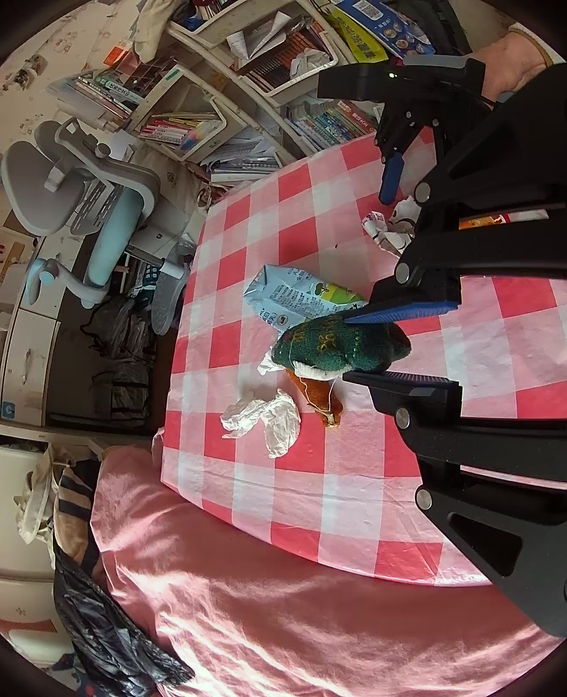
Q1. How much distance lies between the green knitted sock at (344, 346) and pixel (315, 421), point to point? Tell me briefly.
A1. Somewhere around 0.139m.

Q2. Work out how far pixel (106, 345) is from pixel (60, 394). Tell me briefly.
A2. I get 0.394m.

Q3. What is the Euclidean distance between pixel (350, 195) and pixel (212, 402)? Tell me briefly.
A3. It comes to 0.294m.

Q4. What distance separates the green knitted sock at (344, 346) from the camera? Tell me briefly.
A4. Depth: 0.108m.

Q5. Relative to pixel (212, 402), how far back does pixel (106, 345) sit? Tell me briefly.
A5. Pixel (106, 345) is farther by 0.870m.

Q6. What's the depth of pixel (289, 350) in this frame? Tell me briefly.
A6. About 0.125m from the camera.

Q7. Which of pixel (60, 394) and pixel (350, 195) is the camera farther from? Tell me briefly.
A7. I'd go with pixel (60, 394).

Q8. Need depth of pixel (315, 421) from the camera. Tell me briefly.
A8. It's roughly 0.231m from the lens.

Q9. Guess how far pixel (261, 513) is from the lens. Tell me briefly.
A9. Close to 0.234m.

